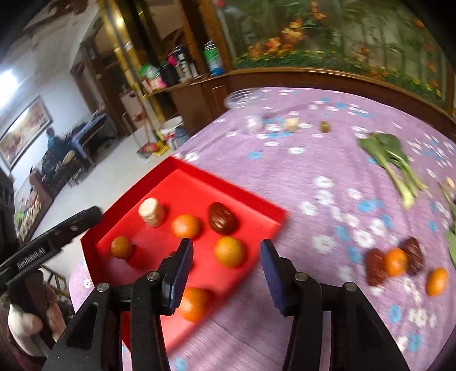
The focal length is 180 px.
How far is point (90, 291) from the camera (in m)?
0.193
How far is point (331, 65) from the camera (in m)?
0.746
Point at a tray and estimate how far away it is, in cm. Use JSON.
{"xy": [184, 188], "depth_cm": 28.7}
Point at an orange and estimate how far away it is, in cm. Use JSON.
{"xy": [230, 251], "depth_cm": 16.8}
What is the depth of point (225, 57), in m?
1.064
